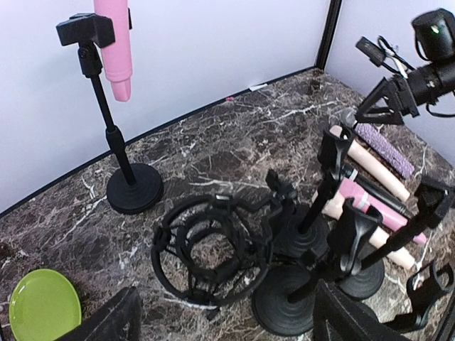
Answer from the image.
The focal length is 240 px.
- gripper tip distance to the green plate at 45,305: 0.378 metres
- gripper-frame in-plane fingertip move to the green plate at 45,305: left by 0.287 metres and down by 0.224 metres
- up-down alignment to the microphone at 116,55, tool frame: up by 0.109 metres
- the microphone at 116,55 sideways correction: left by 0.111 metres
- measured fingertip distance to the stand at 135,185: 0.365 metres
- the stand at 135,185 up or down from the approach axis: down
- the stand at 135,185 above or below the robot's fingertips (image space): above
